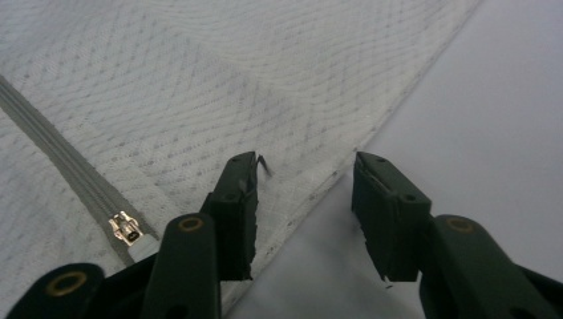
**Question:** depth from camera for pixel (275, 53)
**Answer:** around 14.5 centimeters

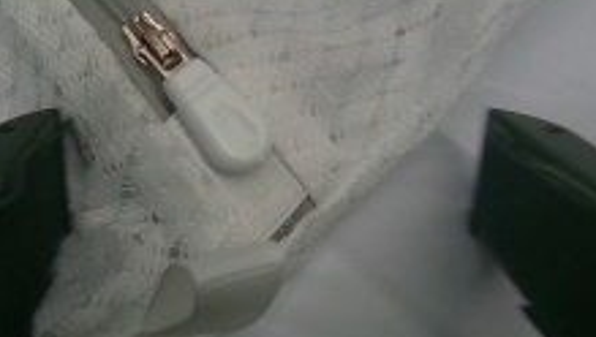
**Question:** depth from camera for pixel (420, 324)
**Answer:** around 11.6 centimeters

